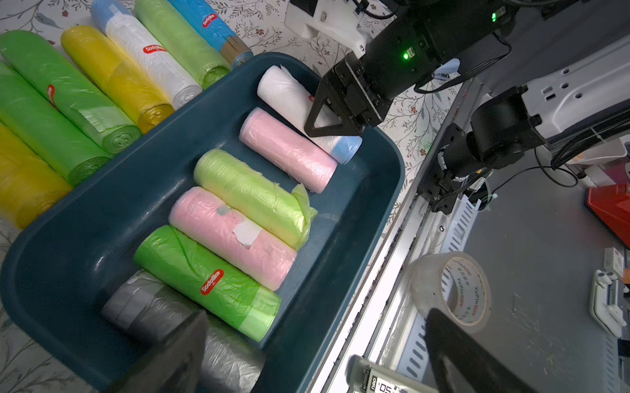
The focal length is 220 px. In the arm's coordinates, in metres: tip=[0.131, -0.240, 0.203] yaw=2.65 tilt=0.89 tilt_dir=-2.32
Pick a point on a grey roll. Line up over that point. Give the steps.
Grey roll: pixel (153, 306)
Spot straight below the gripper: (271, 302)
Error right in the image ≈ -0.104 m
Error up in the image ≈ -0.001 m
Image right, in the arm's axes = (cos(yaw), sin(yaw)) = (cos(2.65), sin(2.65)) = (-0.882, 0.472)
Image up, in the arm's axes = (-sin(yaw), cos(yaw)) = (-0.472, -0.882)
Move = error right × image right + error up × image up = -0.104 × (-0.882, 0.472) + (-0.001) × (-0.472, -0.882) = (0.092, -0.048) m
Goal = tip + move = (0.131, -0.240) + (0.092, -0.048) = (0.223, -0.288) m
Length of the move = √(0.092² + (-0.048)²) = 0.104 m
Lined up to begin with (within 0.02 m)? 0.104 ≥ 0.02, so no
